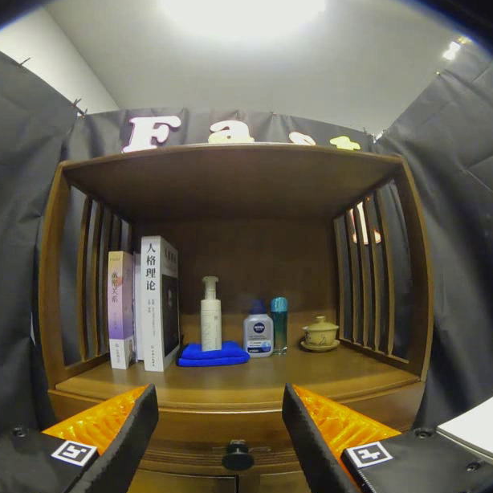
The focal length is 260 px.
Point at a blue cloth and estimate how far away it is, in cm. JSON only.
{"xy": [226, 356], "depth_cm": 47.1}
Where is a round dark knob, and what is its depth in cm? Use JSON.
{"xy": [238, 461], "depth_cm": 23.1}
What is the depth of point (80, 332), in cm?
39.9
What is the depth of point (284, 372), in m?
0.405
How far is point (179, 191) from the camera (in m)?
0.472
